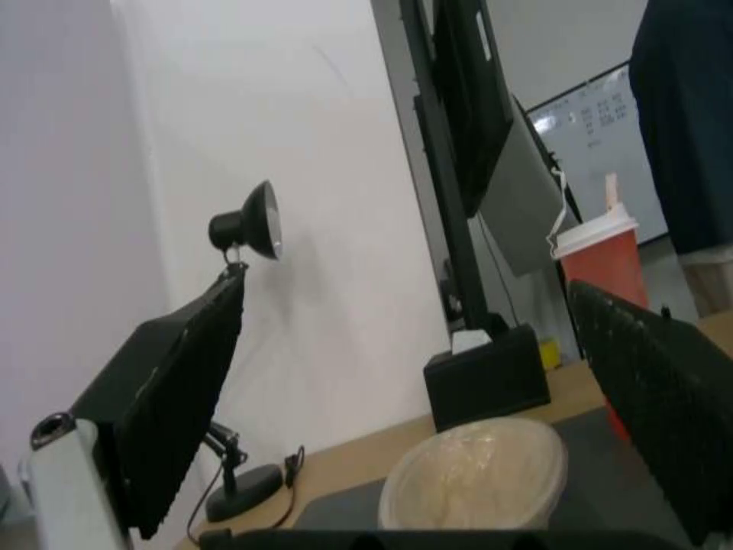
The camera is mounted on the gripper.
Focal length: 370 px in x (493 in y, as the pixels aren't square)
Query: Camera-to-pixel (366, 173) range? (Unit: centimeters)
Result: 87.2 centimeters.
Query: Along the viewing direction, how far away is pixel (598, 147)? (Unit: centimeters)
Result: 254.8 centimeters.
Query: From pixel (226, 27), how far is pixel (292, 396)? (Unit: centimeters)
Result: 72.8 centimeters.
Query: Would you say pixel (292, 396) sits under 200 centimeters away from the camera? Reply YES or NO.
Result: YES.
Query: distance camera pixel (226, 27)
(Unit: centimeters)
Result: 95.9 centimeters.
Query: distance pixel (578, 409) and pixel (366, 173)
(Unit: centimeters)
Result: 55.6 centimeters.
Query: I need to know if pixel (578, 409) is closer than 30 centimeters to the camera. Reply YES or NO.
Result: NO.
